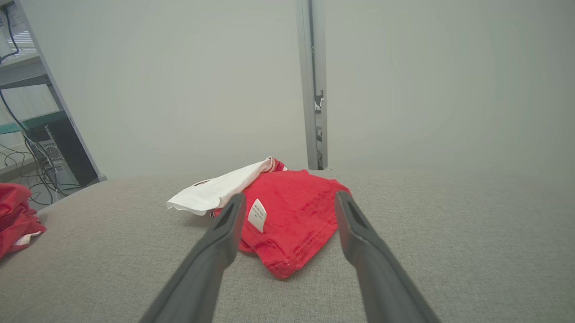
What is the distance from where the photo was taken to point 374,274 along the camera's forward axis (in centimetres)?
6.7

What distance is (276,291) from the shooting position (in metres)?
0.218

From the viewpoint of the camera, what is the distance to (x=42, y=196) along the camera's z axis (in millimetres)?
1452

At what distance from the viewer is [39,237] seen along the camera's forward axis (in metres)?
0.353

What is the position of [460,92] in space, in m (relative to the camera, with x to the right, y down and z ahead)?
(0.473, -0.240, 0.592)

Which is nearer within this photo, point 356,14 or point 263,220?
point 263,220

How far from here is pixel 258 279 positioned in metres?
0.233

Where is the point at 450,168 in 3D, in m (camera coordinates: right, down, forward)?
(0.515, -0.037, 0.691)

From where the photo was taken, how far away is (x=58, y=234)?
0.353m

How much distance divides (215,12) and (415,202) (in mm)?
709

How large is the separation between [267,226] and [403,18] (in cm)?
63.7

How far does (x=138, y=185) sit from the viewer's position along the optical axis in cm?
50.8

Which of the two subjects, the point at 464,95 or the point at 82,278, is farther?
the point at 464,95

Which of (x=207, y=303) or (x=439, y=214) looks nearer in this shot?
(x=207, y=303)

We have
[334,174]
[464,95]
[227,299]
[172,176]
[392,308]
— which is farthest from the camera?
[464,95]

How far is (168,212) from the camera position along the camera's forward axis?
370mm

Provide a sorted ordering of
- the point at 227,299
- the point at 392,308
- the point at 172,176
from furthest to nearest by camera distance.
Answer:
the point at 172,176 > the point at 227,299 > the point at 392,308

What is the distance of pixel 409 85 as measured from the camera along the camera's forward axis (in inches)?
24.06

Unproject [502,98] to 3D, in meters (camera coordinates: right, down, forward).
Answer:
(0.583, -0.222, 0.576)

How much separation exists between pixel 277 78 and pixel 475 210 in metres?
0.589

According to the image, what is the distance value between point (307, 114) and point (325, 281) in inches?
22.78

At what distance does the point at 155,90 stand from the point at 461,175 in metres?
0.906

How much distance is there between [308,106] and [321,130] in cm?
8.8
